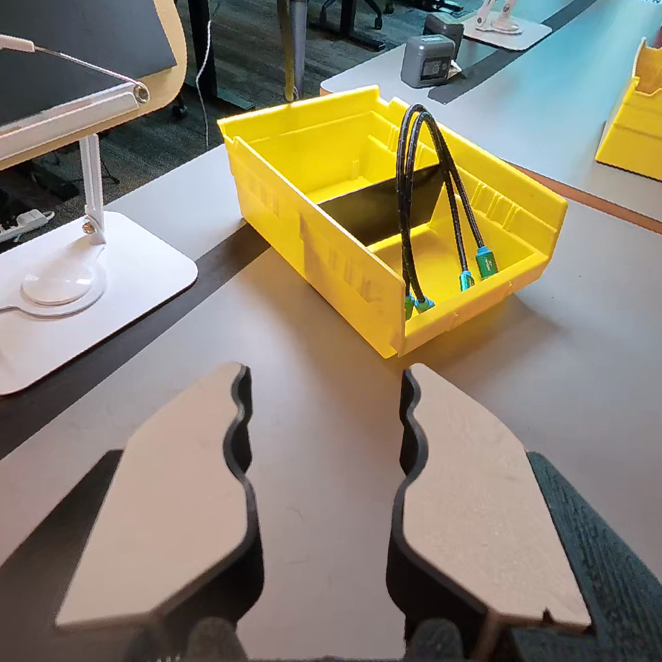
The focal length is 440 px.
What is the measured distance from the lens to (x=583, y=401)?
15.68 inches

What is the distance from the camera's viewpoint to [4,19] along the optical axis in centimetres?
30.2

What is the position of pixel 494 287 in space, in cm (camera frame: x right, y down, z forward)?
(15.1, -3.6, 41.5)

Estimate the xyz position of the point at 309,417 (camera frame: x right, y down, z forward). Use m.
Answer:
(-0.018, 0.075, 0.361)

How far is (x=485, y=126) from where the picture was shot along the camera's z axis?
749 millimetres

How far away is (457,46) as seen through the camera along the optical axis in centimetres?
89.0

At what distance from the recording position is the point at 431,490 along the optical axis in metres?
0.08

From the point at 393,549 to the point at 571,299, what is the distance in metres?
0.50

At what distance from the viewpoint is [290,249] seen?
1.549 ft

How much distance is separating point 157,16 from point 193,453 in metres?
0.41

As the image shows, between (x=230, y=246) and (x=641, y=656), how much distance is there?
19.60 inches

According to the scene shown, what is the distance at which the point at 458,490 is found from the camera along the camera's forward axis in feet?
0.26

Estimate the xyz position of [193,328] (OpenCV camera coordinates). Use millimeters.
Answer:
(-131, 1, 419)

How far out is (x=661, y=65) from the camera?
29.69 inches

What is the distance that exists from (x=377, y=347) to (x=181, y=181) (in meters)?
0.36

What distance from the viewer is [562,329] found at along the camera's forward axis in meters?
0.46
